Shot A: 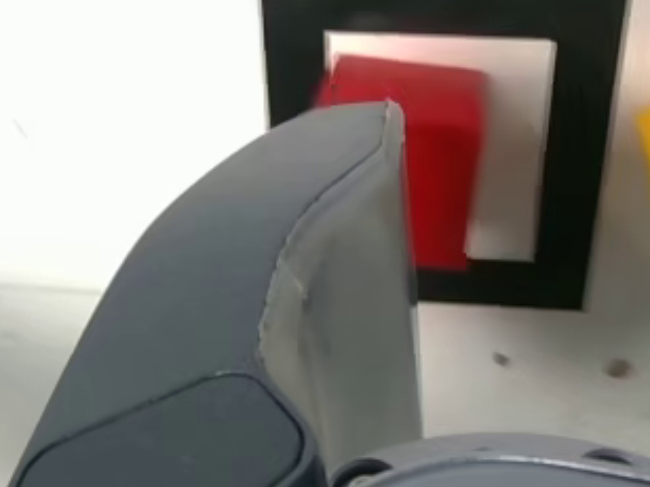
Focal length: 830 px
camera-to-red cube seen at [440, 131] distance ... 189 millimetres
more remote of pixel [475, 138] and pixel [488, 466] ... pixel [475, 138]
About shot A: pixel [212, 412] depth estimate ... 74 millimetres
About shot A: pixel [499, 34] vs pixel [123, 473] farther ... pixel [499, 34]
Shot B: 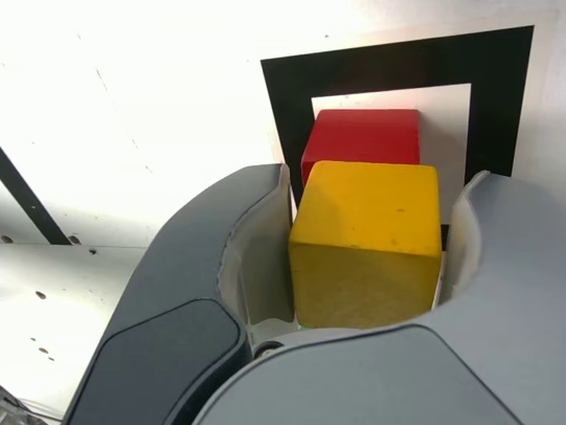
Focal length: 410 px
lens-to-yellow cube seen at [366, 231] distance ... 106 millimetres
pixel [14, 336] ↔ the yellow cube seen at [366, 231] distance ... 451 millimetres
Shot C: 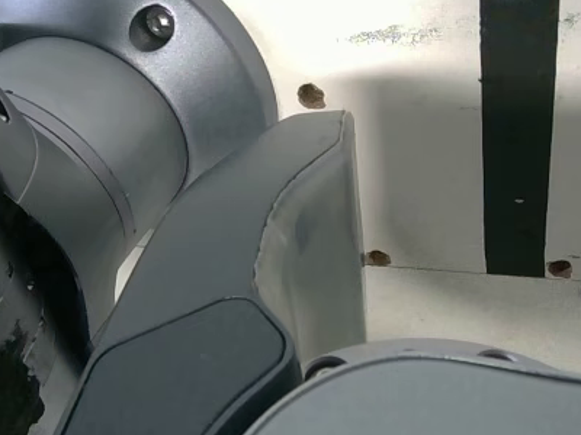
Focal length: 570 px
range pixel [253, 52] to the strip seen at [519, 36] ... 77 millimetres
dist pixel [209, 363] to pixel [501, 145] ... 126 millimetres
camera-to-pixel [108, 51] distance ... 163 millimetres
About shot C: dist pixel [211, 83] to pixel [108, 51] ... 30 millimetres
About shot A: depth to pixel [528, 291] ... 256 millimetres
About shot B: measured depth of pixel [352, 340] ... 61 millimetres
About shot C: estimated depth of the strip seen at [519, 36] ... 142 millimetres
